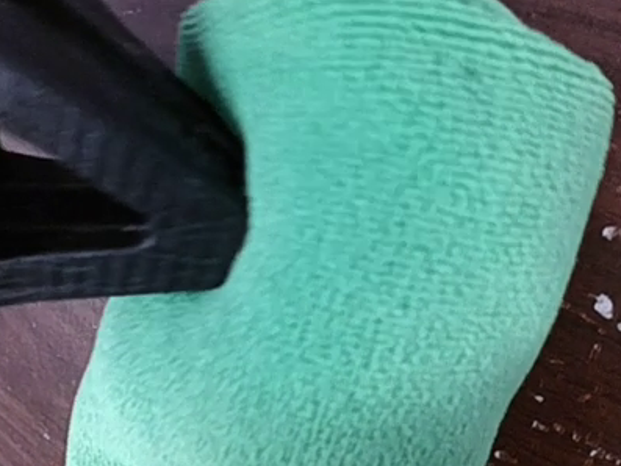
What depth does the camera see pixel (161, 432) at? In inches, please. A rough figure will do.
It's roughly 3 in from the lens.
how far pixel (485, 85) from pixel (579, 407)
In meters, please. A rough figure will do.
Around 0.08 m, point to point.
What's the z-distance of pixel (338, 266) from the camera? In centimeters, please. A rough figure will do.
Maybe 7 cm.
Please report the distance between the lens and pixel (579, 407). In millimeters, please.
The camera is 101 mm from pixel (579, 407).
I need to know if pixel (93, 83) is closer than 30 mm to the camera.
nope
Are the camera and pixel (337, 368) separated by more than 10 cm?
nope
